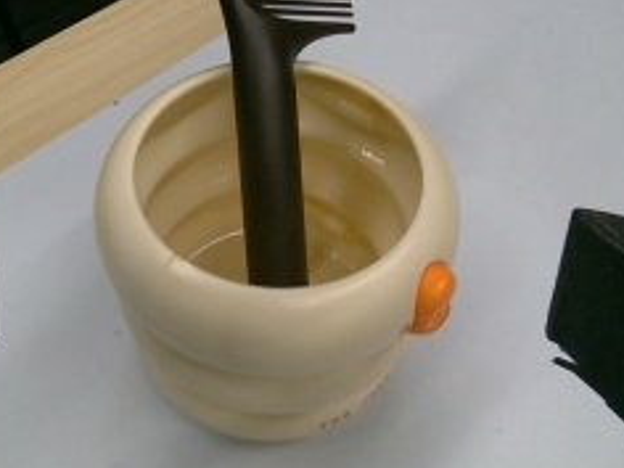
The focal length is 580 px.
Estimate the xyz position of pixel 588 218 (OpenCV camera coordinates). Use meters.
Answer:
(0.040, -0.002, 0.091)

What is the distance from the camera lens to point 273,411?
0.17 metres

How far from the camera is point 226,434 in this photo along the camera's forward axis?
8.24 inches

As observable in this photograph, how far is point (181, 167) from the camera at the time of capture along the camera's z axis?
0.655 ft

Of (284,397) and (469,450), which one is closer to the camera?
(284,397)

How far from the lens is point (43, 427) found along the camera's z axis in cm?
20.3

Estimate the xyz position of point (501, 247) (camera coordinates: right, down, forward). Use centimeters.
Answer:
(8.3, 0.6, 26.9)

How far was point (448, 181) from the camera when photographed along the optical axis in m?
0.16

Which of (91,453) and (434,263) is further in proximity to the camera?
(91,453)

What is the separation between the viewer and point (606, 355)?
0.09m

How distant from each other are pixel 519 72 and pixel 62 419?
29.3cm

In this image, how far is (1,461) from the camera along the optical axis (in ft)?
0.64

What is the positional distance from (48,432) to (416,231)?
0.15m

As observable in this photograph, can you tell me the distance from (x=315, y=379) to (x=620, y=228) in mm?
87

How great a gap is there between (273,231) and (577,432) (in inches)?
5.69

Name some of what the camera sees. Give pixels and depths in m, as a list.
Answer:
- cup (281, 345): 0.139 m
- comb (273, 107): 0.162 m

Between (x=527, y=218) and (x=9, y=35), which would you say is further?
(x=9, y=35)

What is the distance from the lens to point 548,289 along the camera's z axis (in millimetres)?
259
